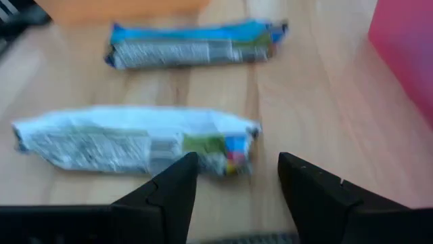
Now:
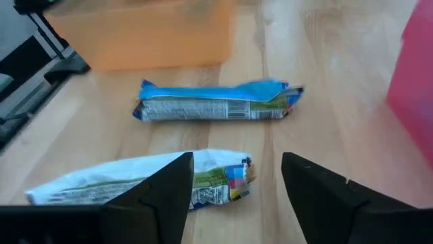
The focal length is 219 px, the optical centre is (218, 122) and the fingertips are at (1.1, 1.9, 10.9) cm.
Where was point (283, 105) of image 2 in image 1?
[267, 45]
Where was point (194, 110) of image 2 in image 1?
[172, 54]
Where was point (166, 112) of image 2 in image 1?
[142, 56]
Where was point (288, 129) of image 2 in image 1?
[273, 69]
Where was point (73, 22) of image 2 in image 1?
out of view
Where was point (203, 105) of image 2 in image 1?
[183, 47]
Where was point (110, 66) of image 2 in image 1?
[74, 16]
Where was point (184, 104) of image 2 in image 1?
[161, 47]
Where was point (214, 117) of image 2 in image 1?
[195, 60]
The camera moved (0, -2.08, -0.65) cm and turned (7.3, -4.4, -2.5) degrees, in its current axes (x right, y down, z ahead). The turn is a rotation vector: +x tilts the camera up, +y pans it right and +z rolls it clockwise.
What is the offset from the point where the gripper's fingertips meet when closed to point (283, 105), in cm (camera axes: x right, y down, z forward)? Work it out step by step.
Same point in image 1: (267, 45)
Lens distortion: small
Corrected for the turn = (267, 45) rotated by (-7.3, 4.4, 2.5) degrees = (286, 76)
Shift in y = 76 - 105 = -29 px
Pixels from centre = 76 - 122 = -46 px
Depth = (focal length × move down - pixels from centre × move ahead) / shift = (219 × (-2.08) - (-46) × (-0.65)) / (-29) = (-455.52 - 29.9) / (-29) = -485.42 / (-29) = 16.7 cm
Right of the camera = (x - centre x) × depth / focal length = (283 - 218) × 16.7 / 219 = 5.0 cm
Down from the camera = (y - centre y) × depth / focal length = (105 - 122) × 16.7 / 219 = -1.3 cm
Offset = (right, down, depth) - fingertips = (5.0, -1.3, 16.7) - (1.1, 1.9, 10.9) = (3.9, -3.2, 5.8) cm
Is that point where the fingertips would close? no
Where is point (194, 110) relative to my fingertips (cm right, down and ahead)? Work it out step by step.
Same point in image 1: (172, 54)
Lens distortion: small
Corrected for the turn = (172, 54) rotated by (-7.3, 4.4, 2.5) degrees = (193, 83)
Shift in y = 83 - 110 = -27 px
Pixels from centre = 83 - 122 = -39 px
Depth = (focal length × move down - pixels from centre × move ahead) / shift = (219 × (-2.08) - (-39) × (-0.65)) / (-27) = (-455.52 - 25.35) / (-27) = -480.87 / (-27) = 17.8 cm
Right of the camera = (x - centre x) × depth / focal length = (194 - 218) × 17.8 / 219 = -2.0 cm
Down from the camera = (y - centre y) × depth / focal length = (110 - 122) × 17.8 / 219 = -1.0 cm
Offset = (right, down, depth) - fingertips = (-2.0, -1.0, 17.8) - (1.1, 1.9, 10.9) = (-3.1, -2.9, 6.9) cm
Is that point where the fingertips would close? no
